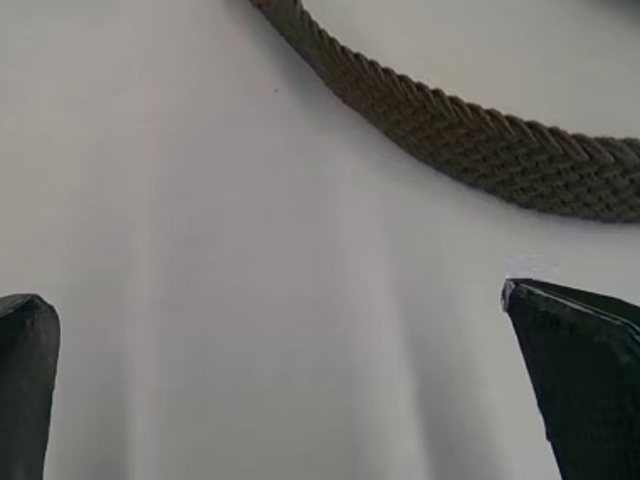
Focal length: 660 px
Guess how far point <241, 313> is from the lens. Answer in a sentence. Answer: The camera sees point <241, 313> at a depth of 0.176 meters.
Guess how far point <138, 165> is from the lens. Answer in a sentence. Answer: The camera sees point <138, 165> at a depth of 0.206 meters.
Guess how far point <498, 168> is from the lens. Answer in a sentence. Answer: The camera sees point <498, 168> at a depth of 0.177 meters.
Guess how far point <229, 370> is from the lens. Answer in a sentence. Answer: The camera sees point <229, 370> at a depth of 0.168 meters.
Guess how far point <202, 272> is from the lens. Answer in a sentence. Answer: The camera sees point <202, 272> at a depth of 0.184 meters.
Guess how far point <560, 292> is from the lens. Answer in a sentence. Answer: The camera sees point <560, 292> at a depth of 0.092 meters.
